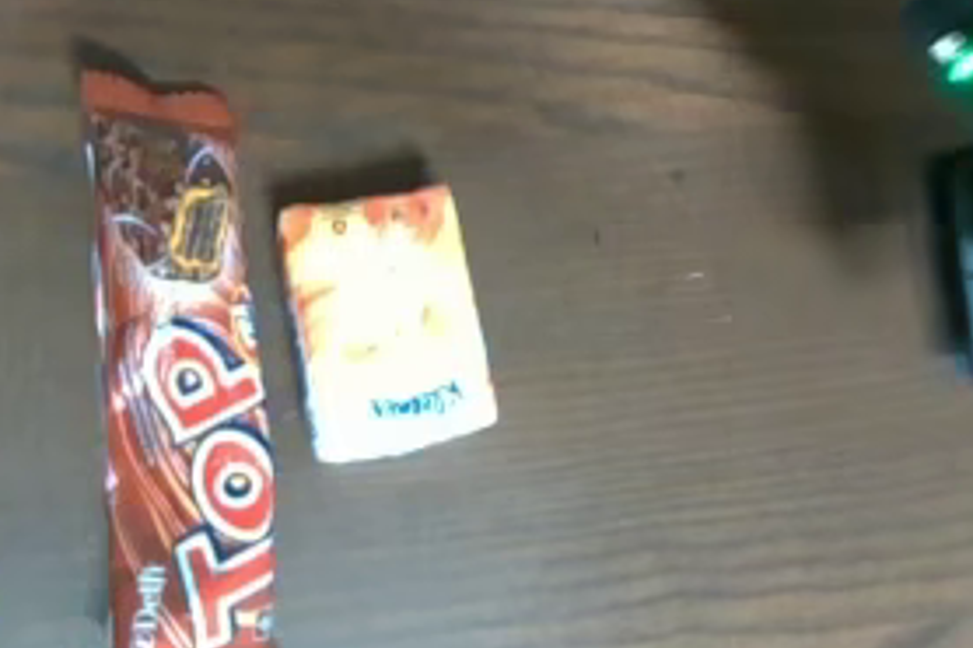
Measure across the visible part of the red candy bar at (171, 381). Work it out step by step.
Physical span ~ 4.4 cm
Endpoints: (104, 384), (258, 378)
Apparent span = sqrt((258 - 104)**2 + (384 - 378)**2) = 154 px
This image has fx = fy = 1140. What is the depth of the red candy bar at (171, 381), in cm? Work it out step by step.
Distance = focal length * physical span / apparent span = 1140 * 4.4 / 154 = 32.6 cm
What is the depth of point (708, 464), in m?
0.381
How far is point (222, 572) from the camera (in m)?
0.312
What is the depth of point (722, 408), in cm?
38.7
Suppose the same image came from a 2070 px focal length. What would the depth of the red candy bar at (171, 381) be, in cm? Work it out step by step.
Distance = focal length * physical span / apparent span = 2070 * 4.4 / 154 = 59.1 cm
